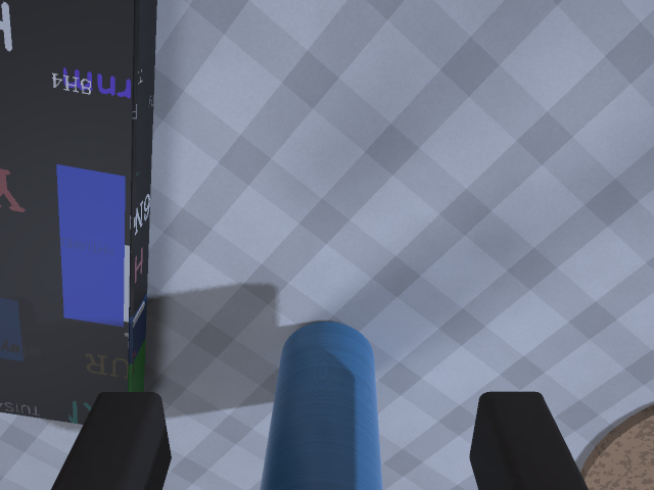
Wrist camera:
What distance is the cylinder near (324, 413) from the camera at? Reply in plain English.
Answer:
From the viewpoint of this photo, the cylinder near (324, 413) is 15.1 centimeters away.
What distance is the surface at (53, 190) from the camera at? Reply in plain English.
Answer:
From the viewpoint of this photo, the surface at (53, 190) is 15.3 centimeters away.
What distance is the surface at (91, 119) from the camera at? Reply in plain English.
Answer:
From the viewpoint of this photo, the surface at (91, 119) is 14.3 centimeters away.
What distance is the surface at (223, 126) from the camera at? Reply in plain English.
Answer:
From the viewpoint of this photo, the surface at (223, 126) is 15.8 centimeters away.
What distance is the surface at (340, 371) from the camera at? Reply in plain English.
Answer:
From the viewpoint of this photo, the surface at (340, 371) is 16.7 centimeters away.
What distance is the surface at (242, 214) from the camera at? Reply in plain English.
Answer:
From the viewpoint of this photo, the surface at (242, 214) is 17.1 centimeters away.
